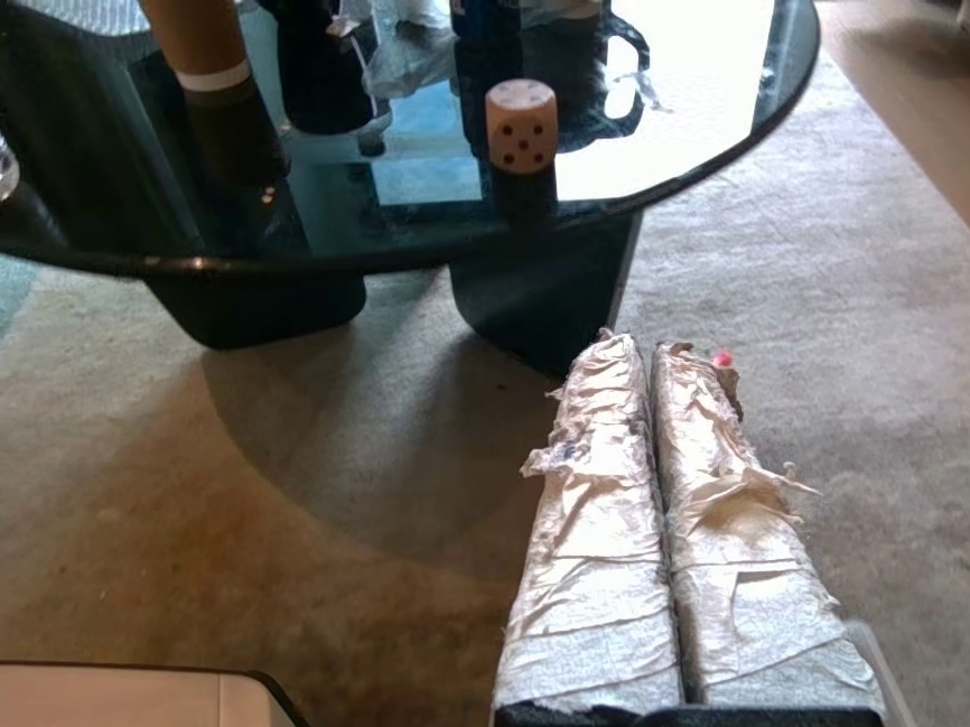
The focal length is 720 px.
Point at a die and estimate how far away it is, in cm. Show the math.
Position in the image: (521, 126)
Endpoints: (520, 78), (524, 177)
Size in the image = √((524 − 520)² + (177 − 78)²) = 99 px
Real size ≈ 6.9 cm
Depth = focal length × real size / size in the image = 720 × 6.9 / 99 = 50.2 cm
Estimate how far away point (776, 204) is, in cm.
128.1
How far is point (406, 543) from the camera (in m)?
0.826
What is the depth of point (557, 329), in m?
0.904
